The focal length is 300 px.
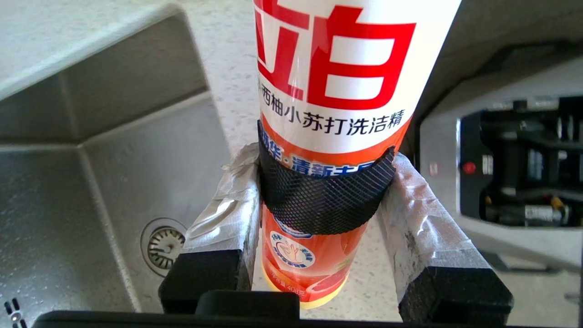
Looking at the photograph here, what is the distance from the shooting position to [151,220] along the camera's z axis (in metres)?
0.535

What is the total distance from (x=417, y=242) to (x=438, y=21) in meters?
0.060

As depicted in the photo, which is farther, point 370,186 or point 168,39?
point 168,39

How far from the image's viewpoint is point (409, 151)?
2.918 feet

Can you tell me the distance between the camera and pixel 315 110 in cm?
8.0

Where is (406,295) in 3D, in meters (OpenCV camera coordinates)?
(0.036, 0.041, 0.093)

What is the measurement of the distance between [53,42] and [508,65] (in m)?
0.932

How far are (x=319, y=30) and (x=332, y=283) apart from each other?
122mm

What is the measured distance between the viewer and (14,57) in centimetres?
30.2

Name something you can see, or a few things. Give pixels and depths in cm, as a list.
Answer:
- sink (90, 150): 54.1 cm
- orange-and-white soap bottle (334, 91): 7.5 cm

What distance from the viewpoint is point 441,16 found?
0.068 meters

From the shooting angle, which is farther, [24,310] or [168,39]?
[24,310]

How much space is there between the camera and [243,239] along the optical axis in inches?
3.46

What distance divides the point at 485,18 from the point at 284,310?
47.43 inches

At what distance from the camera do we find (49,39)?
29.0 centimetres

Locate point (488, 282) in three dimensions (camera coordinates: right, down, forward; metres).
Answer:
(0.051, 0.030, 0.076)

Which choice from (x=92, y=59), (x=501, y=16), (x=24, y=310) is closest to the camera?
(x=92, y=59)

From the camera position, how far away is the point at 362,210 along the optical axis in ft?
0.366
